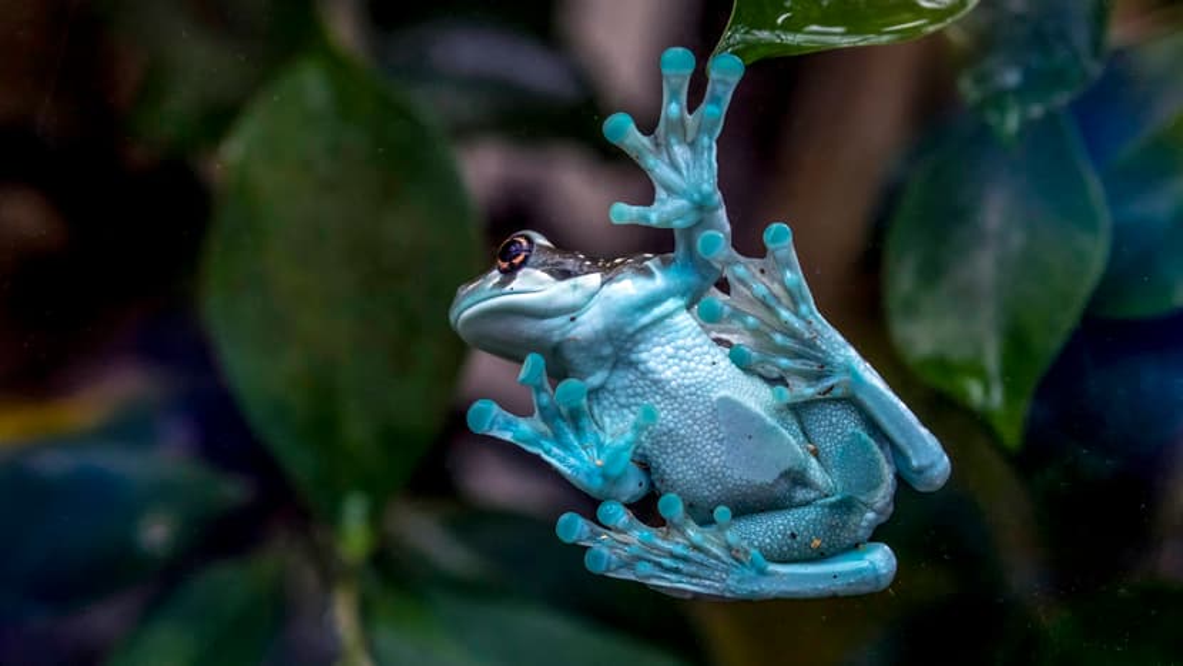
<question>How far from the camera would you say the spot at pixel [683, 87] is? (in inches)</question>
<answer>about 7.9 in</answer>
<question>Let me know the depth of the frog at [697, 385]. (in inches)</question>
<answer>about 8.2 in</answer>
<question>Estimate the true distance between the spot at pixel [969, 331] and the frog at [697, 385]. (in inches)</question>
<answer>about 2.1 in</answer>
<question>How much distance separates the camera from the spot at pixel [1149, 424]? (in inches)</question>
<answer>about 8.7 in</answer>
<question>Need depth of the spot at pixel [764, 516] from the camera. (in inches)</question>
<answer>about 8.1 in</answer>
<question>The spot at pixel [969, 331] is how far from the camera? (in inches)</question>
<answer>about 9.5 in</answer>
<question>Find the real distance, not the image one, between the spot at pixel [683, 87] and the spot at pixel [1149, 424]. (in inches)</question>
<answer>about 3.0 in</answer>
